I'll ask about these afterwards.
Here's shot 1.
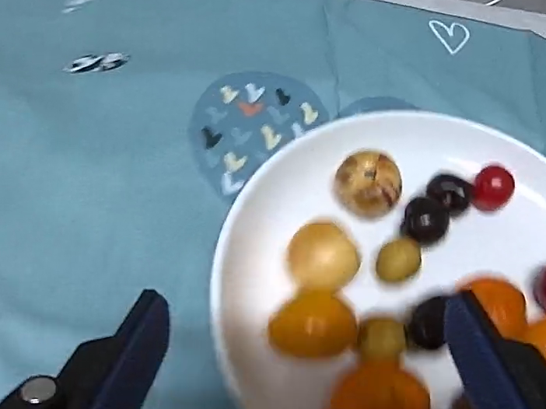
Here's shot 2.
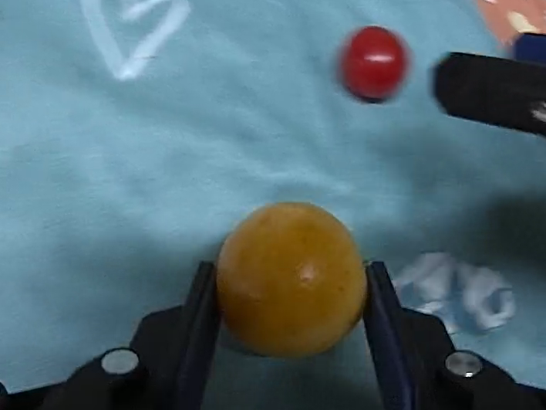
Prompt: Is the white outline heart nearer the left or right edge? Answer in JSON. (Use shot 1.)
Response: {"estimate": "right"}

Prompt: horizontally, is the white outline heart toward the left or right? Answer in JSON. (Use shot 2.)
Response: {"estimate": "left"}

